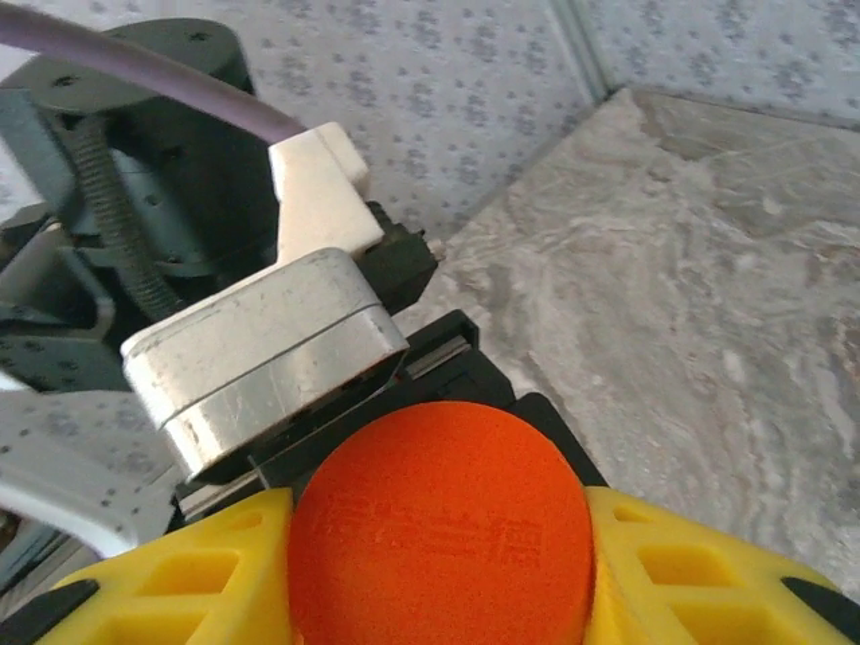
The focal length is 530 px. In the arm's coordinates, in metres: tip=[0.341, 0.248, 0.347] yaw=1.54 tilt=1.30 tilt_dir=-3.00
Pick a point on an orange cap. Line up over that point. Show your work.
Orange cap: pixel (440, 530)
Spot straight below the gripper: (437, 521)
Error right in the picture ≈ 0.007 m
Error up in the picture ≈ -0.008 m
Picture right, in the arm's axes = (cos(yaw), sin(yaw)) = (cos(1.54), sin(1.54)) = (0.031, 1.000)
Picture up, in the arm's axes = (-sin(yaw), cos(yaw)) = (-1.000, 0.031)
Move = error right × picture right + error up × picture up = 0.007 × (0.031, 1.000) + (-0.008) × (-1.000, 0.031) = (0.008, 0.007) m
Goal = tip + move = (0.341, 0.248) + (0.008, 0.007) = (0.349, 0.255) m
Distance to move = √(0.008² + 0.007²) = 0.011 m
Already lined up (within 0.02 m)? 0.011 < 0.02, so yes
